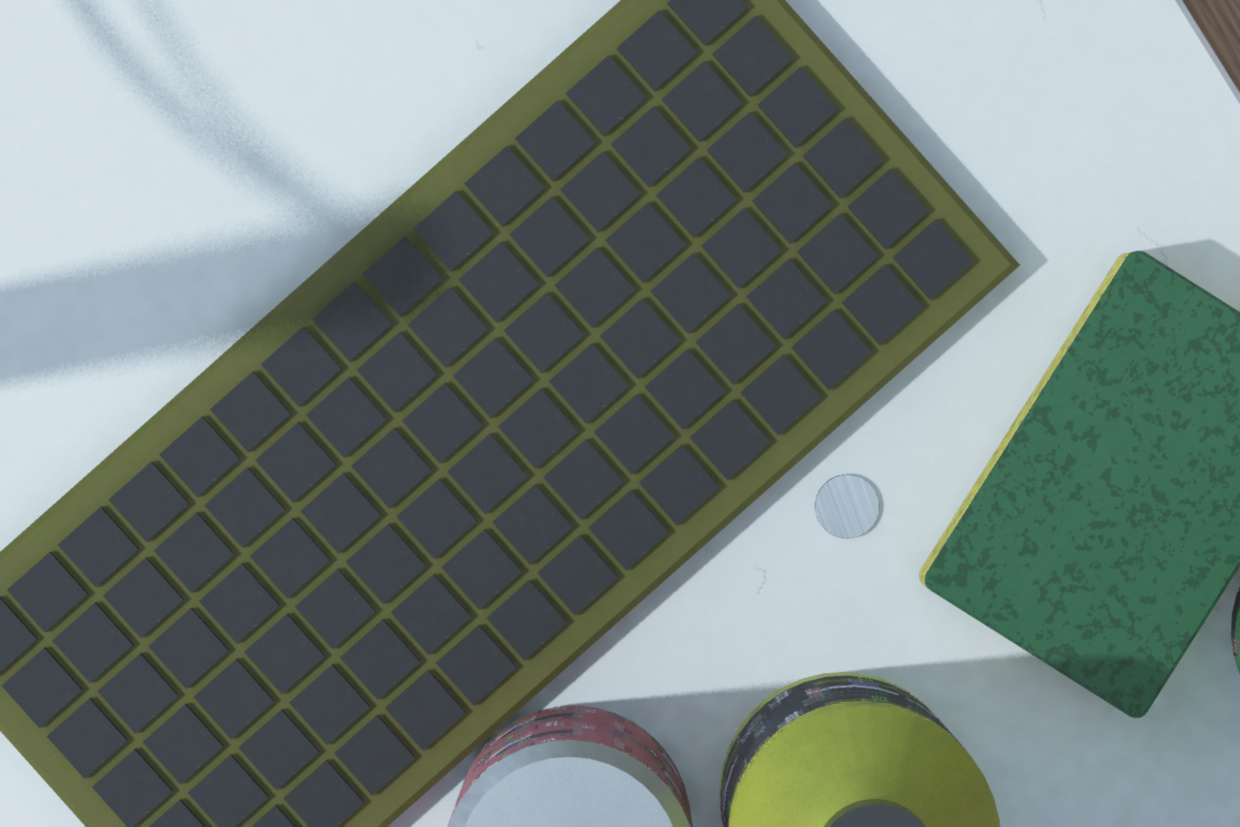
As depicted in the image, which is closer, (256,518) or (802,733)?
(802,733)

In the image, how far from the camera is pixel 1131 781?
127.3 cm

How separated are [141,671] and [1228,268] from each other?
327mm

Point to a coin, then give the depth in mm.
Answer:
(847, 505), 1270 mm

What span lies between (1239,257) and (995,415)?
0.082 meters

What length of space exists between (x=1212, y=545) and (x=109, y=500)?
0.307 metres

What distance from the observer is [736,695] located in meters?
1.273

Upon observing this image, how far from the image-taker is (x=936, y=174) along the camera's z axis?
1258 mm

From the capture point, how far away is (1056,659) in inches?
48.90

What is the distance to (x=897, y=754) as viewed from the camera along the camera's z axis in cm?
113.3

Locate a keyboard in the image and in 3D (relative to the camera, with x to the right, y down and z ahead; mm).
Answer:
(481,430), at (-39, 5, 1258)

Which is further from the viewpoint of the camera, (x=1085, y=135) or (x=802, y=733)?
(x=1085, y=135)

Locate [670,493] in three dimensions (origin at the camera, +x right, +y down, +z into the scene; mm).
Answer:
(14, 22, 1255)

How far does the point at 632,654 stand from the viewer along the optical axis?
4.175ft

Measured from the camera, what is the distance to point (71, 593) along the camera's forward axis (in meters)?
1.255

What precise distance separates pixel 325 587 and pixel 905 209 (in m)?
0.194

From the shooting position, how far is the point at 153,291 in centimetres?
127.1

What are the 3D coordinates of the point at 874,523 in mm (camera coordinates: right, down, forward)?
(72, 31, 1270)
